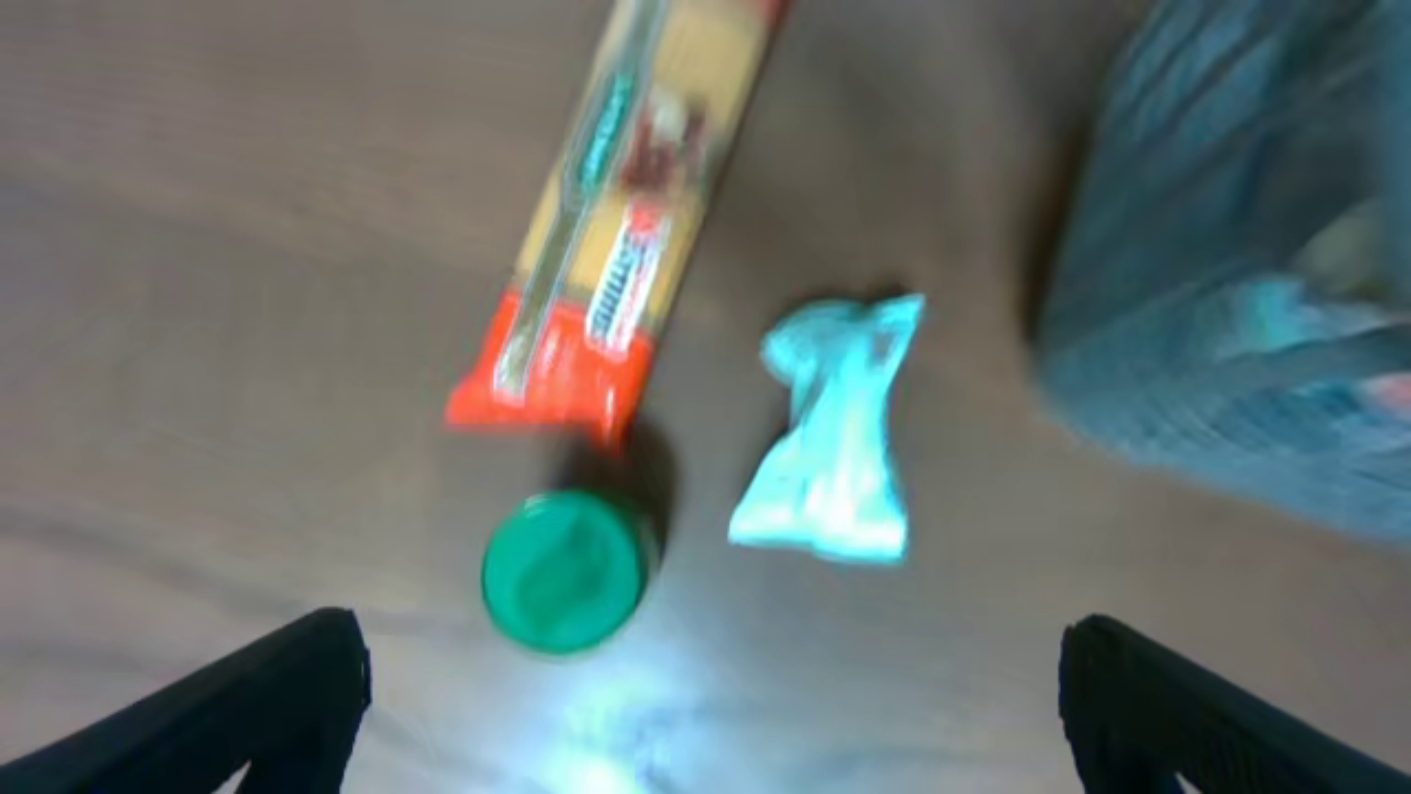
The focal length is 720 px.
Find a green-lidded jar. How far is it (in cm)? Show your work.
Location: (569, 554)
Edge pixels: (531, 649), (597, 497)
Size in pixels = sqrt((597 - 531)**2 + (649 - 497)**2) = 166 px
True size ~ 6.6 cm
Distance = focal length * true size / size in pixels = 720 * 6.6 / 166 = 28.6 cm
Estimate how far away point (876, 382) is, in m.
0.336
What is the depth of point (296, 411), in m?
0.386
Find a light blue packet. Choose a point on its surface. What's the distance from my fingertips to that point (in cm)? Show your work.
Where the fingertips would meet: pixel (702, 651), depth ~ 9.5 cm
Light blue packet: pixel (821, 506), depth ~ 33.7 cm
Forward = object depth - fingertip depth = 33.7 - 9.5 = 24.2 cm
Right of the fingertips ~ 5.3 cm
Down from the fingertips ~ 1.7 cm
Total distance = sqrt(forward**2 + right**2 + down**2) = sqrt(24.2**2 + 5.3**2 + 1.7**2) = 24.8 cm
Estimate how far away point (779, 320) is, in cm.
38.6
